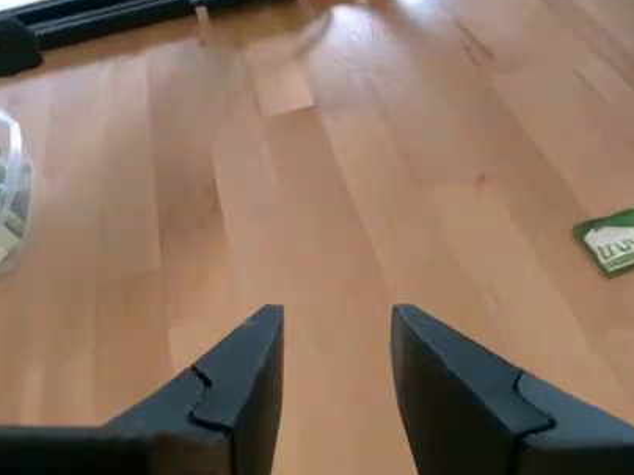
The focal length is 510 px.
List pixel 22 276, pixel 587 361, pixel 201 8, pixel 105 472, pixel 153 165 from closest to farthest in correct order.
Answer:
1. pixel 105 472
2. pixel 587 361
3. pixel 22 276
4. pixel 153 165
5. pixel 201 8

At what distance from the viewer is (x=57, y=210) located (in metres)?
0.382

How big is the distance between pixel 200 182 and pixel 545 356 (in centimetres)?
26.1

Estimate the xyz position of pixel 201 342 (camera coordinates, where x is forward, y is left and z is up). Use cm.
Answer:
(30.7, 7.1, -6.5)

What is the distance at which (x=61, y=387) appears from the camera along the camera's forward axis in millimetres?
295

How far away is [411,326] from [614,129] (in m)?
0.370

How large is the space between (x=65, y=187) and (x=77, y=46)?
211 mm

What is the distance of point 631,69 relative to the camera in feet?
1.394

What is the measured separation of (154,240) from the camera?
357 millimetres

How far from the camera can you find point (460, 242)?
1.112 ft

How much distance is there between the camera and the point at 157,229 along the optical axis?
1.190 ft

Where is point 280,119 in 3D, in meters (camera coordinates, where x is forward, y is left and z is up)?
(0.424, 0.032, 0.098)

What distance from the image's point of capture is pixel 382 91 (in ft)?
1.423

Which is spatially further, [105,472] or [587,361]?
[587,361]

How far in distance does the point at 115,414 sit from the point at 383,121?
28.9cm

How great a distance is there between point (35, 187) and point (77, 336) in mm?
154

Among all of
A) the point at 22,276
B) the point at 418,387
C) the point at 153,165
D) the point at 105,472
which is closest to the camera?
the point at 105,472

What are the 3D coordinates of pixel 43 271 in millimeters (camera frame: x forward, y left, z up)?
(348, 197, -25)

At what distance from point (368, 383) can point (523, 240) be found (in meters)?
0.140

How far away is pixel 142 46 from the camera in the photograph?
508mm

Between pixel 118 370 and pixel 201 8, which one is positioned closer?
pixel 118 370

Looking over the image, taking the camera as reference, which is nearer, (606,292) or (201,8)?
(606,292)

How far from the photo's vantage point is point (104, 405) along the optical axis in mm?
287
